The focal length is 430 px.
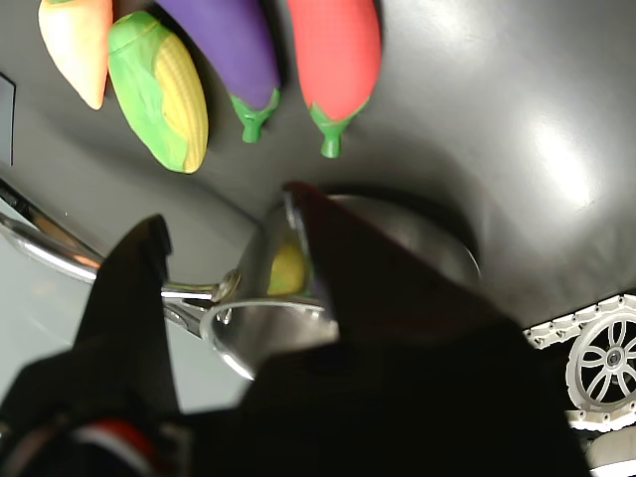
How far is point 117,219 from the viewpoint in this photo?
42.1cm

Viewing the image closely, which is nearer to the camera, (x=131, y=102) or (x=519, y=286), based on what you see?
(x=131, y=102)

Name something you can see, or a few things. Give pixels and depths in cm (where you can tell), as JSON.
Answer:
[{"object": "brinjal", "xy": [230, 45], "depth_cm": 19.0}, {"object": "pan", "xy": [260, 303]}]

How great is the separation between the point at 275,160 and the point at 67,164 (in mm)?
239

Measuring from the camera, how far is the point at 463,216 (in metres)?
0.28

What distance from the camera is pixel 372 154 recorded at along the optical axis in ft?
0.86

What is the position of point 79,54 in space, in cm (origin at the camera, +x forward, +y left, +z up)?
(21.5, 14.3, 11.8)

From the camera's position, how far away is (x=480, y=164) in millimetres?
241

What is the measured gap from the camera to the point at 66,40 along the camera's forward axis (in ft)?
0.66

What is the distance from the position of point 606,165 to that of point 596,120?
0.04m

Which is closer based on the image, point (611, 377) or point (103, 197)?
point (611, 377)

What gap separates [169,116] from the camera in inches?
9.20

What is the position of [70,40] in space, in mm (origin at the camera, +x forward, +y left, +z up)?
(201, 145, 123)

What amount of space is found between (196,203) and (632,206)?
345mm

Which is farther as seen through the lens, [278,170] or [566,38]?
[278,170]

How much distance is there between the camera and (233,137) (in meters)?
0.28

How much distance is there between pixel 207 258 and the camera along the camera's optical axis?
16.74 inches

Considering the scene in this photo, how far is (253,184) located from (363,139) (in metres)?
0.10
